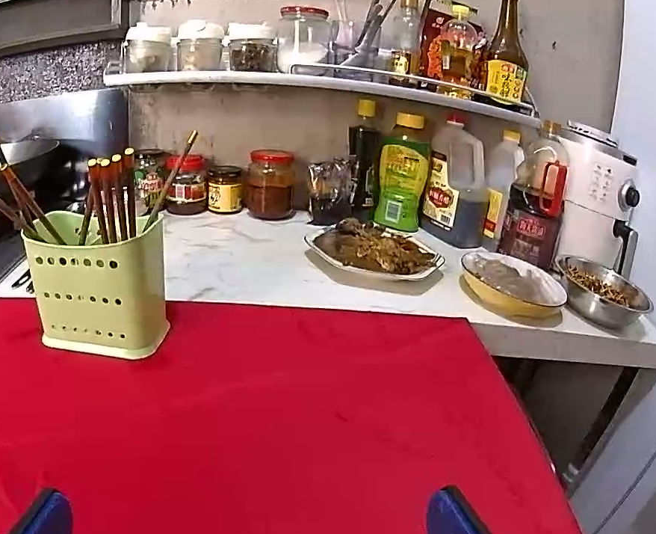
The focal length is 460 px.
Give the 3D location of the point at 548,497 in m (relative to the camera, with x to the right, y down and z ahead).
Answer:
(0.209, 0.191, 0.344)

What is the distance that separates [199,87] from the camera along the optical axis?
86.2cm

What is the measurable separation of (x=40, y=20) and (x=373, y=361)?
900mm

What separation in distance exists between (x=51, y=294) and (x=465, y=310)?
54.5 centimetres

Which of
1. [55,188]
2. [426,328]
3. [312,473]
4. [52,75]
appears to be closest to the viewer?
[312,473]

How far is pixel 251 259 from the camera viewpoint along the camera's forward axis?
727 mm

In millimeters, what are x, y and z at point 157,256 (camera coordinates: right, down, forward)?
(-169, -14, 440)

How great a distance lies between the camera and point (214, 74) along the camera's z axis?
732 mm

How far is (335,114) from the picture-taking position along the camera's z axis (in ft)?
3.004

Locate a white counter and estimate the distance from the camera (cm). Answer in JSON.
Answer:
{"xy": [264, 274], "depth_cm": 67.4}

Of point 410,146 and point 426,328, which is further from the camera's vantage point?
point 410,146

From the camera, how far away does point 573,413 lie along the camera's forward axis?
942mm

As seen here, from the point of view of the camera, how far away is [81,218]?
47.1cm

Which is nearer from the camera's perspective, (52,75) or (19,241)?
(19,241)

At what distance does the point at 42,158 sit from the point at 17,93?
0.288m

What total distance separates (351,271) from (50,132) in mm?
713

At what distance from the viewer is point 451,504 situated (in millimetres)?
97

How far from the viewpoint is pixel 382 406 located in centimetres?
43.1
